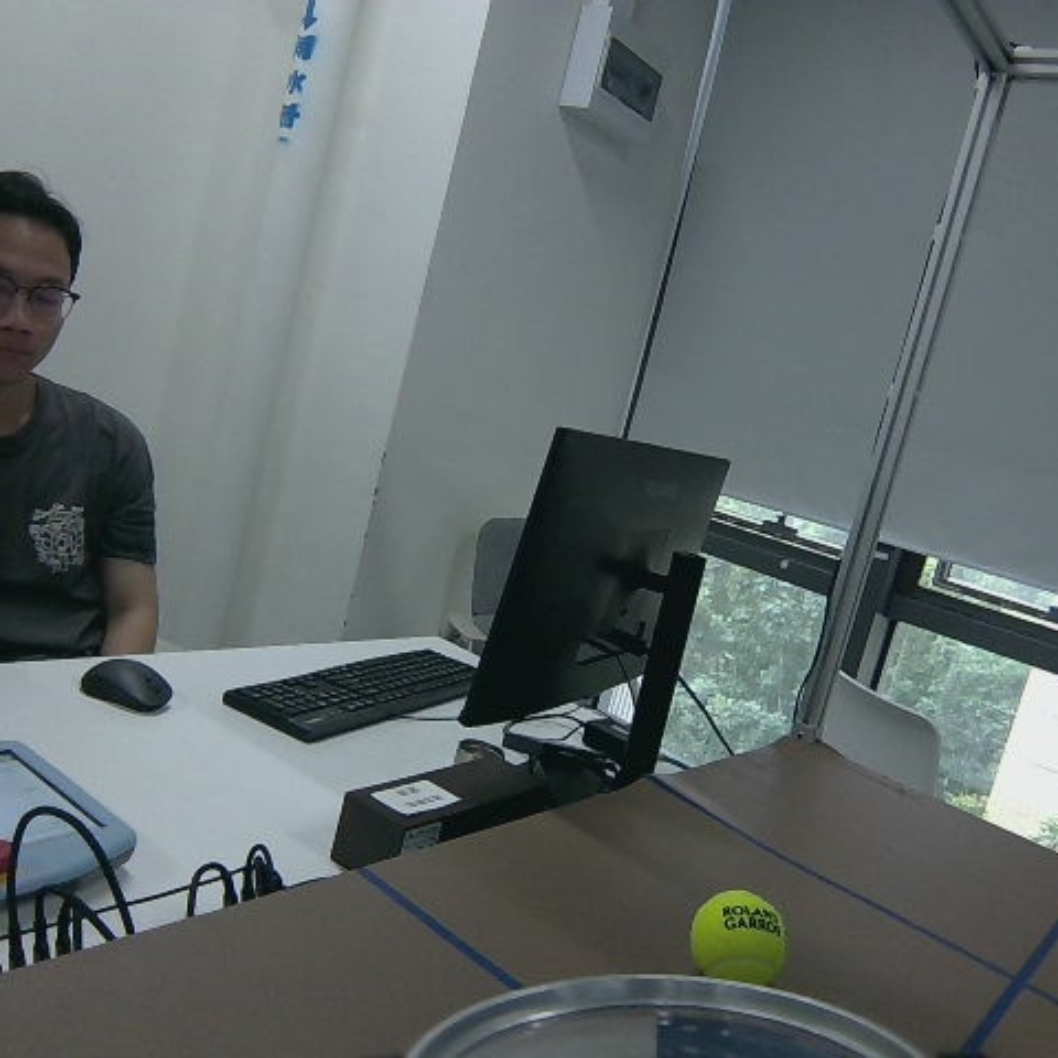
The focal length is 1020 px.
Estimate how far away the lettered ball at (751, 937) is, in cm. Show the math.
Physical size ≈ 6.6 cm
Endpoints: (691, 937), (785, 937)
Apparent size = 785 - 691 = 94 px
Depth = focal length × physical size / apparent size = 1020 × 6.6 / 94 = 71.6 cm
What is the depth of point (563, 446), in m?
0.98
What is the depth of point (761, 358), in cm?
286.7
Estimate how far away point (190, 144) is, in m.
2.46
